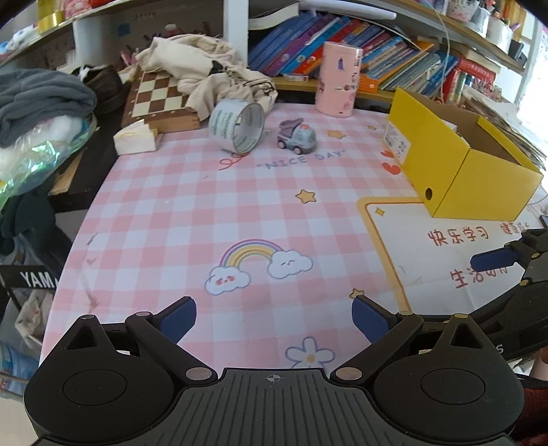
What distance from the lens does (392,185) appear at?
35.4 centimetres

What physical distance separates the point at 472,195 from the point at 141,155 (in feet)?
1.699

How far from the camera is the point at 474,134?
1.344 ft

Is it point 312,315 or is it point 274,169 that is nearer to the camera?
point 312,315

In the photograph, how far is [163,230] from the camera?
27.2cm

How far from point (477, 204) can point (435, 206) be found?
0.082 metres

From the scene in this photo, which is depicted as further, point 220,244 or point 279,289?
point 220,244

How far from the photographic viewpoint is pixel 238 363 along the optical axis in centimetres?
18.8

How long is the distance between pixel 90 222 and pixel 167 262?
14.2 centimetres

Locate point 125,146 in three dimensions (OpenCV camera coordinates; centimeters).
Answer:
(-25.6, -15.5, 36.4)

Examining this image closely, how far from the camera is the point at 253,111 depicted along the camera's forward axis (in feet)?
1.205

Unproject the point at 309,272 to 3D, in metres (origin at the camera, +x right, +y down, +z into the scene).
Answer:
(0.033, 0.035, 0.248)

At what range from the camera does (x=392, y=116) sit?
0.395 meters

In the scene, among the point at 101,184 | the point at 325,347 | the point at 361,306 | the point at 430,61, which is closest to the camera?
the point at 361,306

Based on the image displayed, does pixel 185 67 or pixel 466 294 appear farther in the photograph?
pixel 185 67

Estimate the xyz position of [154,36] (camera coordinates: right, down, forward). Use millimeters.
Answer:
(-333, -555, 488)

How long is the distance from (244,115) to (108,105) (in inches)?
11.09

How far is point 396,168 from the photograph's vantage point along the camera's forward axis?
387mm

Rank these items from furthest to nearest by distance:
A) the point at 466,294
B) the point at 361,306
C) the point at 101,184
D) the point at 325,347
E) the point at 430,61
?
the point at 430,61, the point at 101,184, the point at 466,294, the point at 325,347, the point at 361,306

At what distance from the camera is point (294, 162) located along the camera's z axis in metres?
0.371

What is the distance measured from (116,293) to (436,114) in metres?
0.589

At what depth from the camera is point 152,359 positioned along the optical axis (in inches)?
2.68

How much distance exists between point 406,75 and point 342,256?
646 mm
